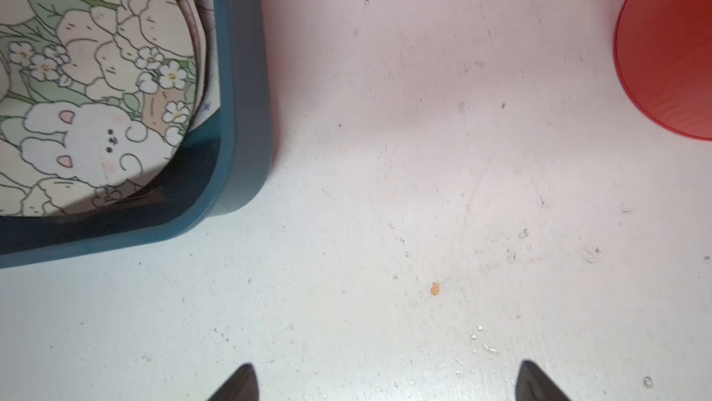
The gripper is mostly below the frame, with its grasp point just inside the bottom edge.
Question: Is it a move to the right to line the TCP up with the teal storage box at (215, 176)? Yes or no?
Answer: No.

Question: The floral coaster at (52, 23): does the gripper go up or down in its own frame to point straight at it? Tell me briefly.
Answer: The gripper should go up.

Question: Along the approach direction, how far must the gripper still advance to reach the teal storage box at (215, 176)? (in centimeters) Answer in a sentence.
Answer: Along where the gripper points, the separation between its tips and the teal storage box at (215, 176) is 10.3 cm.

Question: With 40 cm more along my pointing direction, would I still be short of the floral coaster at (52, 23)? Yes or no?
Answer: No.

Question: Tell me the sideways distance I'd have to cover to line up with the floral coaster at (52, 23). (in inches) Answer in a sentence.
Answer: The side-to-side move that centers the gripper on the floral coaster at (52, 23) is 9.2 in to the left.

